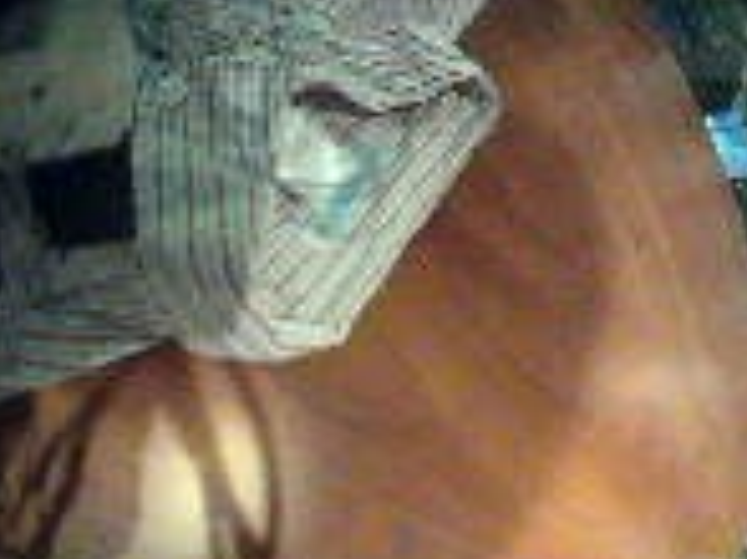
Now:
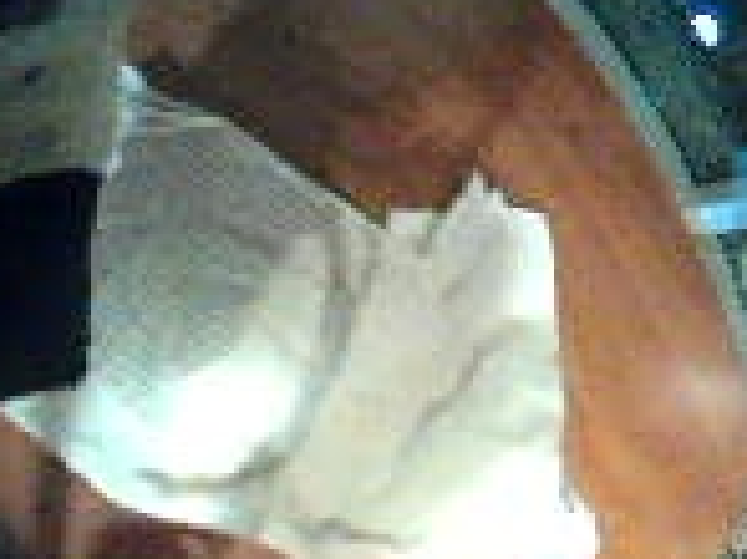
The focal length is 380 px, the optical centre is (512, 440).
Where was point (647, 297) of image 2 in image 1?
[700, 192]
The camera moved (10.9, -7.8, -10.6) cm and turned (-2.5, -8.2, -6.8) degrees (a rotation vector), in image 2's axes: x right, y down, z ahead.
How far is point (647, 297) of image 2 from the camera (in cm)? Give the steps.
Same point in image 1: (700, 192)
Lens distortion: too large to triangulate
Depth by eye ≈ 36.9 cm
